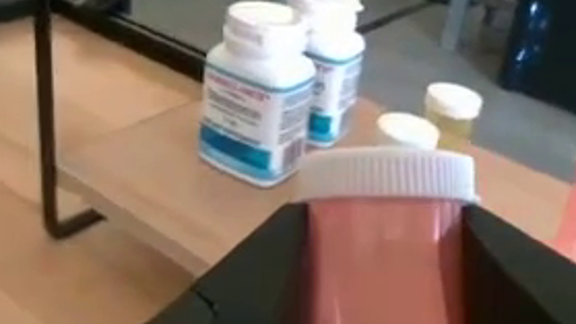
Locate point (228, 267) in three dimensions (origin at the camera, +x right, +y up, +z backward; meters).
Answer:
(-0.007, -0.012, -0.078)

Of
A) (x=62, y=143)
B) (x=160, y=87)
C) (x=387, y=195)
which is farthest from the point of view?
(x=160, y=87)

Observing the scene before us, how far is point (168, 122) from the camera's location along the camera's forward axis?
1.258 ft

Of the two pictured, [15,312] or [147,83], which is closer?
[15,312]

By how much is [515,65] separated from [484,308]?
2451 millimetres

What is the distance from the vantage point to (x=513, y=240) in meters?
0.085

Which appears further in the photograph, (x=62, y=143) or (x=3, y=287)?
(x=62, y=143)

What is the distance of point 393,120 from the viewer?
29.2cm

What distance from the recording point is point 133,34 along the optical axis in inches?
22.40

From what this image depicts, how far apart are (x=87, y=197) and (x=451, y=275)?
0.261 meters

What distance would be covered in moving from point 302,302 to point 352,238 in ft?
0.050

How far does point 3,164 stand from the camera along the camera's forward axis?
1.340ft

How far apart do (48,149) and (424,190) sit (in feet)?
0.895

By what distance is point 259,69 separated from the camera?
1.025 feet

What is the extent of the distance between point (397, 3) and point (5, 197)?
311.4 cm

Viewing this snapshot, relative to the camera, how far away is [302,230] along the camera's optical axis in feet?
0.295

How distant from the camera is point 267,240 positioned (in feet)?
0.281

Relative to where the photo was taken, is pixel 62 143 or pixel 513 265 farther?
pixel 62 143

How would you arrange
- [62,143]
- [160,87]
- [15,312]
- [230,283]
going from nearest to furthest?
1. [230,283]
2. [15,312]
3. [62,143]
4. [160,87]

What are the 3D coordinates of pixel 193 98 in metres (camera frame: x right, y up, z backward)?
(-0.072, 0.050, -0.515)

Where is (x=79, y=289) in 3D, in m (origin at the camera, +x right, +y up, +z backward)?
(-0.098, -0.060, -0.325)

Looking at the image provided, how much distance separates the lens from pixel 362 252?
9.7cm
